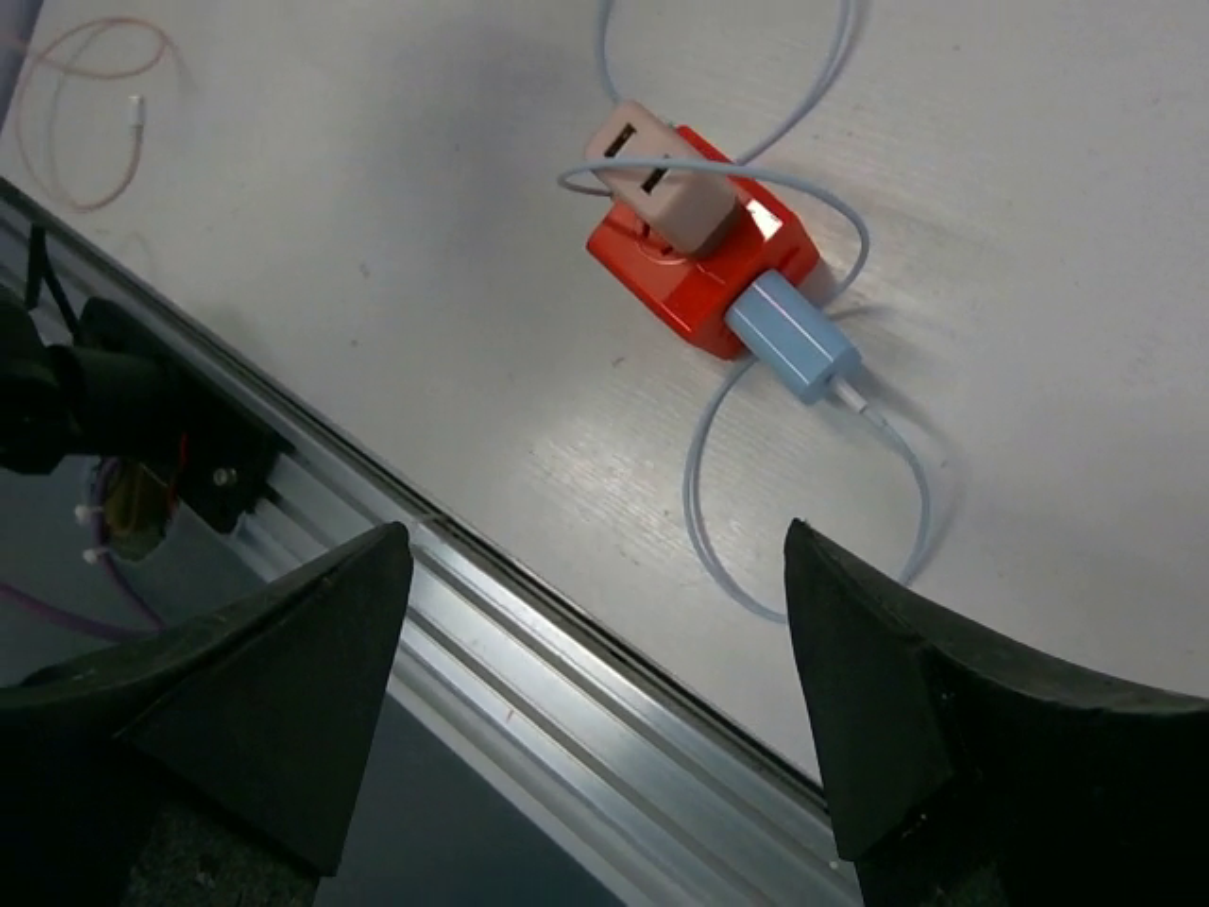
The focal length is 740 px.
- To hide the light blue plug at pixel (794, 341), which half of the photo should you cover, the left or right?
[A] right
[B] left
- [A]
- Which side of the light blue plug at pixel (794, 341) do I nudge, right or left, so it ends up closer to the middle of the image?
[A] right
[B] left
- [A]
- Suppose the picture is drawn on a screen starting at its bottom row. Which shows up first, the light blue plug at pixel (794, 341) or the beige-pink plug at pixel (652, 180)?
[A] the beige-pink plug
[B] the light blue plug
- [B]
